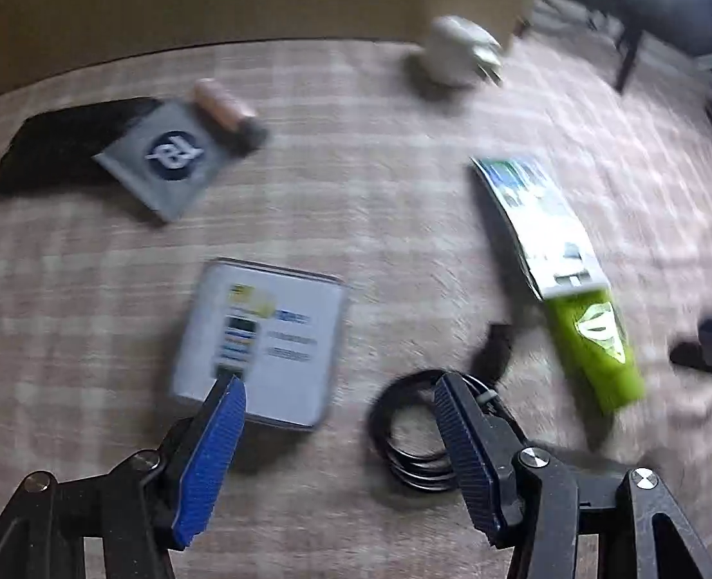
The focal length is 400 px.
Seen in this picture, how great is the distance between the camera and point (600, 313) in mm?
179

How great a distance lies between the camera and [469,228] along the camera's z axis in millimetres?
191

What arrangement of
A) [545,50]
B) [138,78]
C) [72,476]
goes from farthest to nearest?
[545,50] > [138,78] > [72,476]

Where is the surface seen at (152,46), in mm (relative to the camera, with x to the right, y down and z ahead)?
(-159, -191, 238)

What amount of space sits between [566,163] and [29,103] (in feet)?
1.286

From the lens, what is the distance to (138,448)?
13.2cm

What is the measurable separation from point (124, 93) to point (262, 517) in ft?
0.849

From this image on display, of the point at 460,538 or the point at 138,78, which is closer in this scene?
the point at 460,538

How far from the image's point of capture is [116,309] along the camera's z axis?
15.3cm

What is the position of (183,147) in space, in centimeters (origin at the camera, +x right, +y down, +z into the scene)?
(-9.4, -7.7, 19.2)

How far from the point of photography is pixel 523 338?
17.1 centimetres

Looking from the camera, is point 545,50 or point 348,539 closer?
point 348,539

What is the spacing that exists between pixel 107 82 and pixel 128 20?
0.093m

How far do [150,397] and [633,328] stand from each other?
9.48 inches

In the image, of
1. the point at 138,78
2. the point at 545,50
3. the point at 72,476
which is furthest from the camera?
the point at 545,50

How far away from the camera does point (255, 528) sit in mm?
127

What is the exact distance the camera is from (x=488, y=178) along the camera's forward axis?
0.205 meters

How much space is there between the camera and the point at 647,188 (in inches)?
9.02

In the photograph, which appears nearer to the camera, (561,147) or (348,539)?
(348,539)

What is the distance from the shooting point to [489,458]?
2.99 inches

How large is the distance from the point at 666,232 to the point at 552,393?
0.539 ft

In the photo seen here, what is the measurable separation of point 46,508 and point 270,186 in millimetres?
167

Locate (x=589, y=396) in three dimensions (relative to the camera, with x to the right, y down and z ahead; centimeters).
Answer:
(11.3, 5.2, 16.3)
